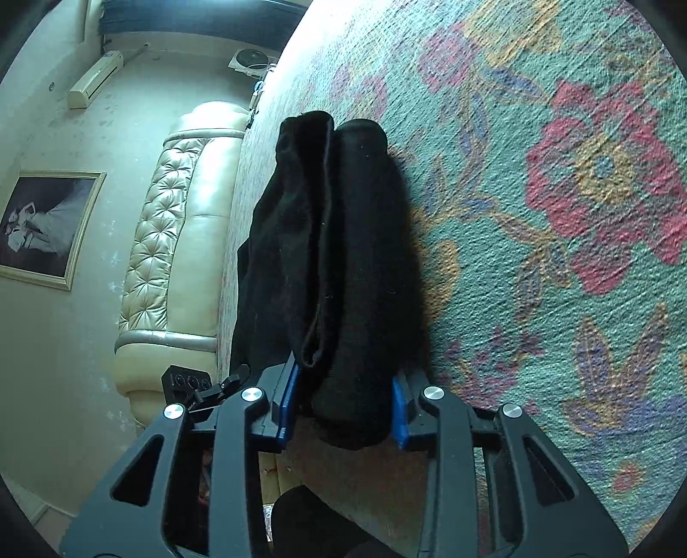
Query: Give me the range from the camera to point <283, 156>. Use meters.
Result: 0.144 m
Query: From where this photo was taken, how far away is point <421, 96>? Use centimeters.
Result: 15.0 cm
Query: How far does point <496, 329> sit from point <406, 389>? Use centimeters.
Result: 4.9 cm
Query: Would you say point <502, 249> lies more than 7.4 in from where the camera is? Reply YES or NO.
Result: NO
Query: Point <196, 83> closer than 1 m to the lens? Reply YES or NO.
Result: NO
